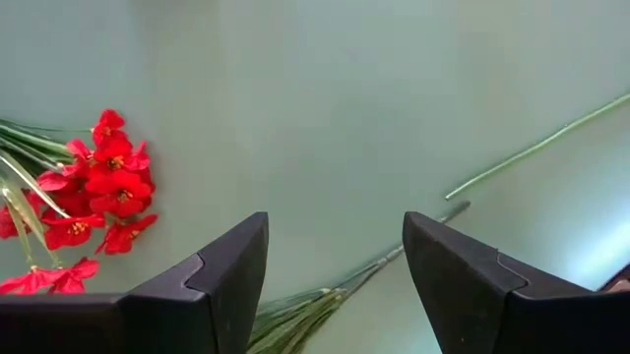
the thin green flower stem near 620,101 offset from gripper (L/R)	right: 22 centimeters
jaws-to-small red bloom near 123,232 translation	left: 14 centimeters / down: 6 centimeters / forward: 10 centimeters
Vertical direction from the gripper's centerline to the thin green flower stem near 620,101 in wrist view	up
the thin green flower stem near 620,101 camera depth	24 centimeters
